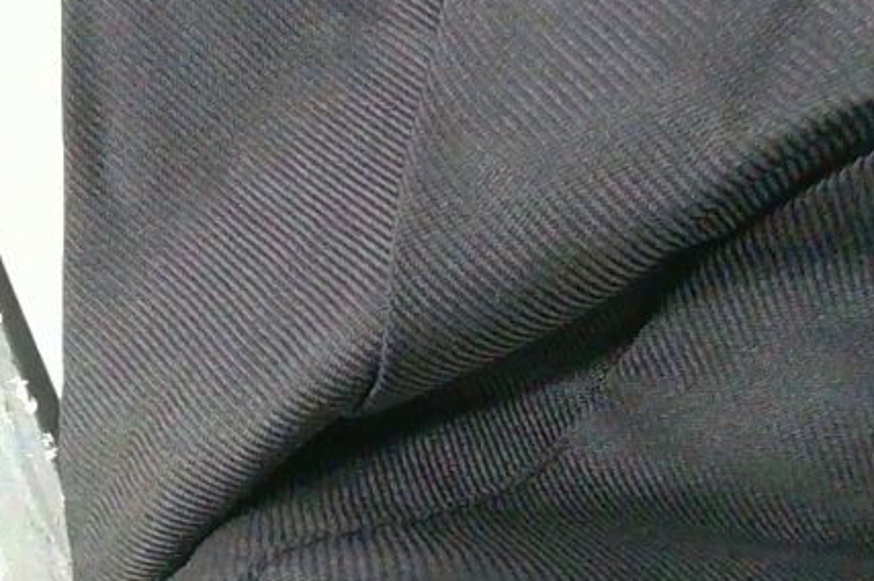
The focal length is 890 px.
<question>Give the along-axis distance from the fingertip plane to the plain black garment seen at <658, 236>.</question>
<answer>Approx. 0.3in.</answer>
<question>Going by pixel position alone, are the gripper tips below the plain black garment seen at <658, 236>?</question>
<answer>Yes.</answer>
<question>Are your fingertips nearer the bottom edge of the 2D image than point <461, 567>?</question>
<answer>No.</answer>
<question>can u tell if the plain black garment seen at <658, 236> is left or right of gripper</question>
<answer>Right.</answer>
